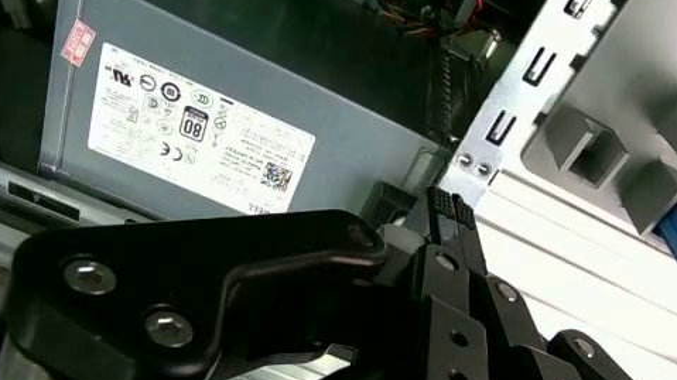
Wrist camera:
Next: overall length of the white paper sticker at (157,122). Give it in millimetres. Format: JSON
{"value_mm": 78}
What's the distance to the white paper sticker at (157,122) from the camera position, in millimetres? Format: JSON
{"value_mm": 201}
